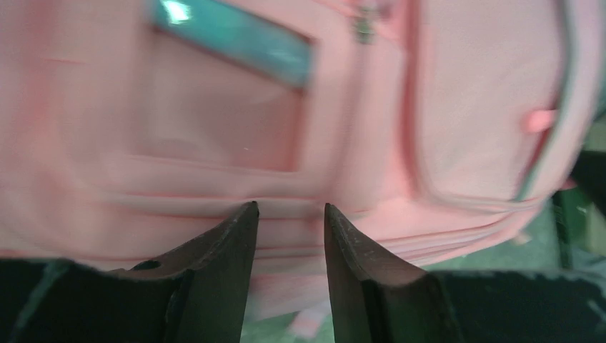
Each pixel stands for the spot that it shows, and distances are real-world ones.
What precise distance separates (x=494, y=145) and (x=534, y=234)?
11.36 inches

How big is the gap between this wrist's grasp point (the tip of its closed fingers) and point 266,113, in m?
0.048

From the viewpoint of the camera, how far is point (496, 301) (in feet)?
0.104

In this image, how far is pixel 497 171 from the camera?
0.688 ft

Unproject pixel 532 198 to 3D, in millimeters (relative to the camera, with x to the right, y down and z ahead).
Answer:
(172, 18, 228)

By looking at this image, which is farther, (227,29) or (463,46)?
(463,46)

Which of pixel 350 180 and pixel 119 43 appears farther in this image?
pixel 350 180

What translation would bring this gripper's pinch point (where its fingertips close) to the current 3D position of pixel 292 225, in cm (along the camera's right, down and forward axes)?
(0.1, 0.9, 0.9)

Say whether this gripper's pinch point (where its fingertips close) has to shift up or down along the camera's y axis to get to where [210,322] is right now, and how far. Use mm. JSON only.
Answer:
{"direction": "down", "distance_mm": 19}

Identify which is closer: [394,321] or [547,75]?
[394,321]

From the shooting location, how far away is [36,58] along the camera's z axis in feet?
0.367

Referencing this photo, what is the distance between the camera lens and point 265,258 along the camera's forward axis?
0.159 meters

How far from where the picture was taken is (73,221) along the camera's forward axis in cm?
11.8

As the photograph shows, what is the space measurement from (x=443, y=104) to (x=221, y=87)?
127 mm

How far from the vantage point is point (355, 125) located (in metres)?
0.161

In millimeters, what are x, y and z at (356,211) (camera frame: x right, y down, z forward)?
(30, 21, 171)

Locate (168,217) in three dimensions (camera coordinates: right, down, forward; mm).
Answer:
(-58, 19, 132)

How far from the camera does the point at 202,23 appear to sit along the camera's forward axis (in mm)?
131

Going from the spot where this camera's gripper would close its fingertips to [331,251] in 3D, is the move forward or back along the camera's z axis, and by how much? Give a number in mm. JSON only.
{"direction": "back", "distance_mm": 40}

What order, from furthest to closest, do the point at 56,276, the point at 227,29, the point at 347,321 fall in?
the point at 227,29
the point at 347,321
the point at 56,276

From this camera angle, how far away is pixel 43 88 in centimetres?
11.3

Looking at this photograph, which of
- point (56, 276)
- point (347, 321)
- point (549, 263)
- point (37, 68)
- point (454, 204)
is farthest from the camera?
point (549, 263)

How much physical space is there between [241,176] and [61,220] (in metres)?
0.071

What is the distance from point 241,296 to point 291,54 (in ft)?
0.360

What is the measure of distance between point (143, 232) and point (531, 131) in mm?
246

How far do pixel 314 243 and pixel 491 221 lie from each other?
14.2cm

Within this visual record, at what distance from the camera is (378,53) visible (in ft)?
0.535
